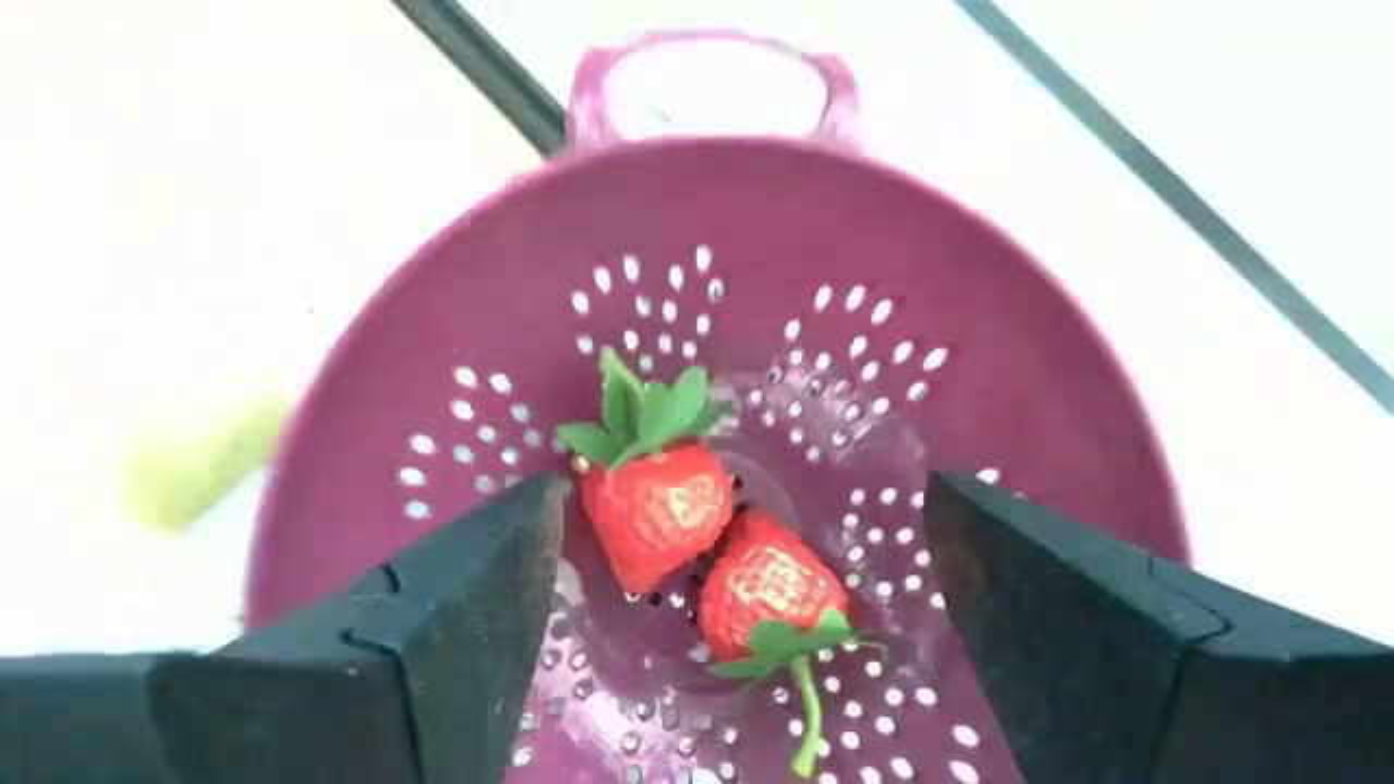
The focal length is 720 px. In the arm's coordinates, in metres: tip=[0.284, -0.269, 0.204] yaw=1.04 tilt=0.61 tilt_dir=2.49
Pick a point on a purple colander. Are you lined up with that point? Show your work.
Purple colander: at (763, 260)
Where the gripper would land if lowered straight down: (719, 527)
Offset right in the image ~ 0.007 m
Offset up in the image ~ 0.057 m
Image right, in the arm's axes = (cos(yaw), sin(yaw)) = (cos(1.04), sin(1.04)) = (0.506, 0.862)
Image up, in the arm's axes = (-sin(yaw), cos(yaw)) = (-0.862, 0.506)
Move = offset right * image right + offset up * image up = 0.007 * (0.506, 0.862) + 0.057 * (-0.862, 0.506) = (-0.046, 0.035) m
Goal = tip + move = (0.284, -0.269) + (-0.046, 0.035) = (0.238, -0.234) m
Length of the move = sqrt((-0.046)**2 + 0.035**2) = 0.058 m
Lined up (within 0.02 m)? 0.058 >= 0.02, so no
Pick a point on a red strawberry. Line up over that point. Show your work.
Red strawberry: at (656, 480)
Where the gripper would land if lowered straight down: (719, 527)
Offset right in the image ~ -0.015 m
Offset up in the image ~ 0.010 m
Image right, in the arm's axes = (cos(yaw), sin(yaw)) = (cos(1.04), sin(1.04)) = (0.506, 0.862)
Image up, in the arm's axes = (-sin(yaw), cos(yaw)) = (-0.862, 0.506)
Move = offset right * image right + offset up * image up = -0.015 * (0.506, 0.862) + 0.010 * (-0.862, 0.506) = (-0.016, -0.008) m
Goal = tip + move = (0.284, -0.269) + (-0.016, -0.008) = (0.268, -0.277) m
Length of the move = sqrt((-0.016)**2 + (-0.008)**2) = 0.018 m
Lined up to begin with (within 0.02 m)? 0.018 < 0.02, so yes
